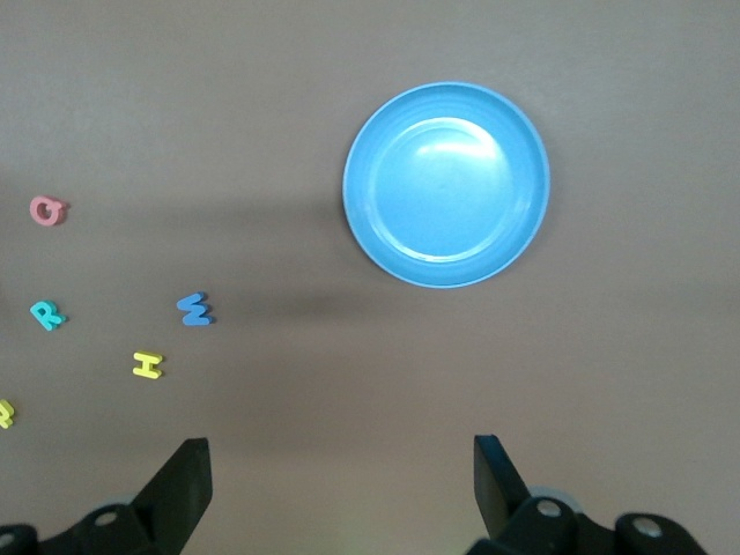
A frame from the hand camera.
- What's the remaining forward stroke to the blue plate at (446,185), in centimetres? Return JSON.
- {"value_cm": 30.2}
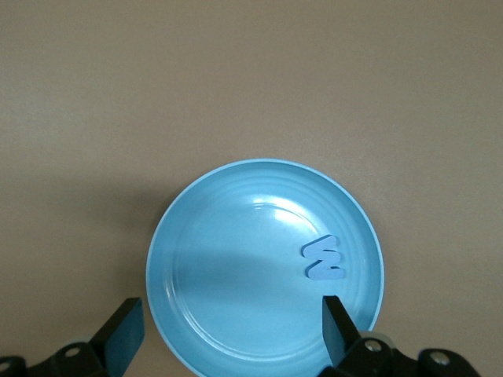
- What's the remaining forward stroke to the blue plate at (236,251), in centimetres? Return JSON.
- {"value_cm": 10.5}
